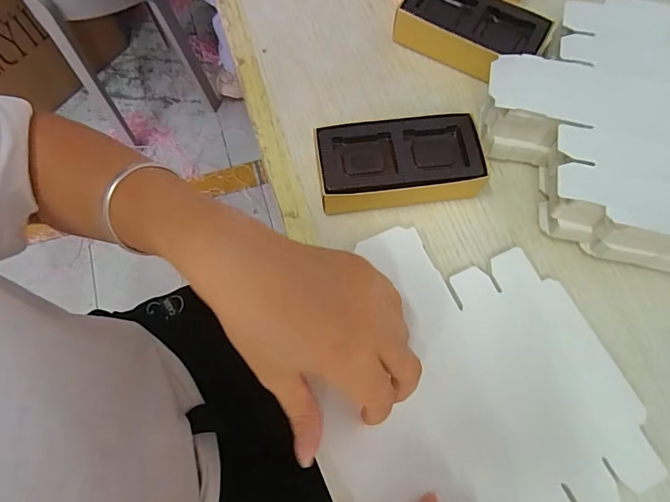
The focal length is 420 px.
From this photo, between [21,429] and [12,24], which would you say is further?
[12,24]

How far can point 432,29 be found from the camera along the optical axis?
336 millimetres

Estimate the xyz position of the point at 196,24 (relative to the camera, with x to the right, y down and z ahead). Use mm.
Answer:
(-451, -738, 1379)

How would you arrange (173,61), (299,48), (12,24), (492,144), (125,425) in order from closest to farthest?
(125,425) → (492,144) → (299,48) → (12,24) → (173,61)

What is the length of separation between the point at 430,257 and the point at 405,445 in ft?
0.40

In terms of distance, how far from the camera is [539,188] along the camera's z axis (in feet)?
1.03

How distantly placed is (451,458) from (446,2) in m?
0.34

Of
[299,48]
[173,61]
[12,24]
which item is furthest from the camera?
[173,61]

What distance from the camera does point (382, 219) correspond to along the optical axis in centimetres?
31.0

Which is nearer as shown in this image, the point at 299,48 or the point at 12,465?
the point at 12,465

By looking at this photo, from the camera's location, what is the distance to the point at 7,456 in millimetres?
186

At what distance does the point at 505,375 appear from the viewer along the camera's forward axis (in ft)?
0.89

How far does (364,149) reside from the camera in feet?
0.99

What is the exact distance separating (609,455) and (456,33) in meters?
0.31

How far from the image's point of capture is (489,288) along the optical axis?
0.29 m

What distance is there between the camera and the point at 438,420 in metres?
0.26

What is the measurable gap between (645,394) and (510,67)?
23.7cm

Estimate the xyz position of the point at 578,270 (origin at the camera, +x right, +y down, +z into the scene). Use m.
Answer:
(0.171, 0.014, 0.298)

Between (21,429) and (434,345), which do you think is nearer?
(21,429)

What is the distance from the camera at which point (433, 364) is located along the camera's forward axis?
272 millimetres

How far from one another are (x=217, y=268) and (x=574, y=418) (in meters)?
0.23

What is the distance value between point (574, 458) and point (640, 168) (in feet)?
0.61

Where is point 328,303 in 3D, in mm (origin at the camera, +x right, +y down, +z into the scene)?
(-3, 25, 199)
